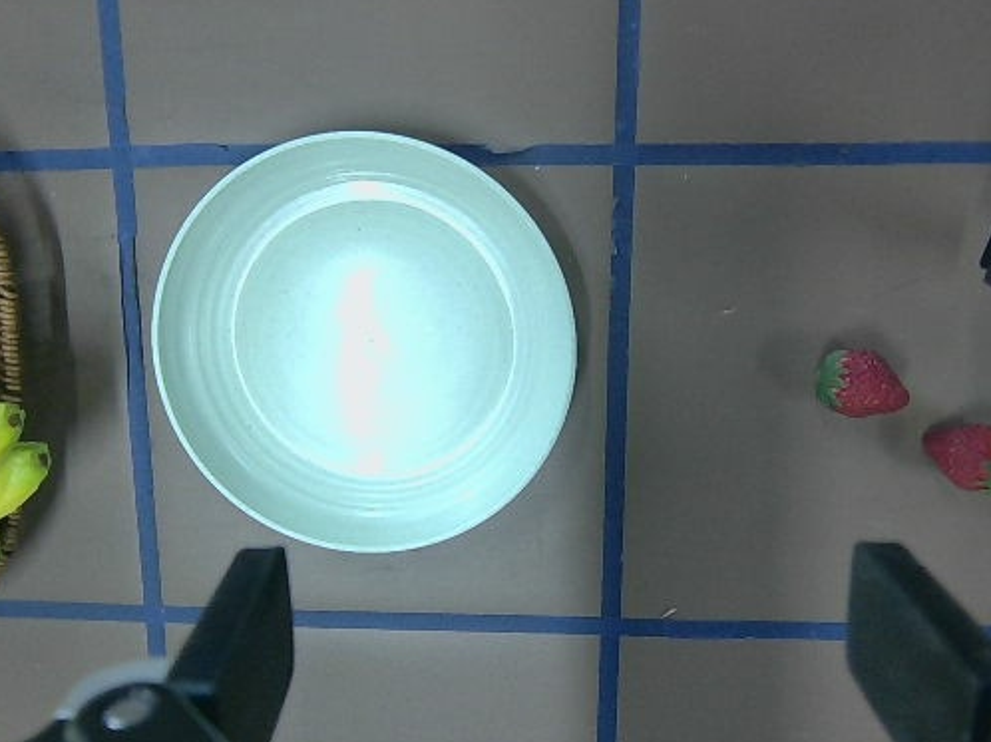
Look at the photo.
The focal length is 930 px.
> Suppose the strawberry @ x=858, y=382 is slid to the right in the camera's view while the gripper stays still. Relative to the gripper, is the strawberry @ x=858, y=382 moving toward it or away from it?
away from it
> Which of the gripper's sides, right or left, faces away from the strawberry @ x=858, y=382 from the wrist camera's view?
left
